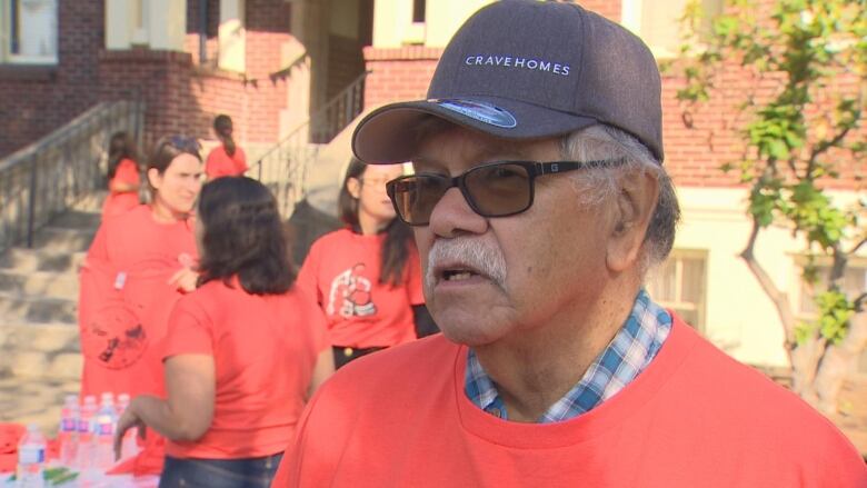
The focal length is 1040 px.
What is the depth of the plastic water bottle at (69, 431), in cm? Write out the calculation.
Edge pixels: (72, 394), (66, 466)
Actual size ~ 30.8 cm
Size in the image = sqrt((72 - 66)**2 + (466 - 394)**2) = 72 px
Distance = focal length * actual size / size in the image = 1040 * 30.8 / 72 = 444.9 cm
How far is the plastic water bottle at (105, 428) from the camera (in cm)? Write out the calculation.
Edge pixels: (107, 393), (101, 472)
Actual size ~ 33.7 cm
Size in the image = sqrt((107 - 101)**2 + (472 - 393)**2) = 79 px
Distance = focal length * actual size / size in the image = 1040 * 33.7 / 79 = 443.6 cm
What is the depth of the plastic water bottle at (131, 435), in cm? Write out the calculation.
Edge pixels: (126, 394), (129, 458)
Actual size ~ 28.5 cm
Size in the image = sqrt((129 - 126)**2 + (458 - 394)**2) = 64 px
Distance = focal length * actual size / size in the image = 1040 * 28.5 / 64 = 463.1 cm
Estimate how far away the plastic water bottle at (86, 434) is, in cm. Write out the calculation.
Edge pixels: (89, 395), (82, 472)
Actual size ~ 32.6 cm
Size in the image = sqrt((89 - 82)**2 + (472 - 395)**2) = 77 px
Distance = focal length * actual size / size in the image = 1040 * 32.6 / 77 = 440.3 cm
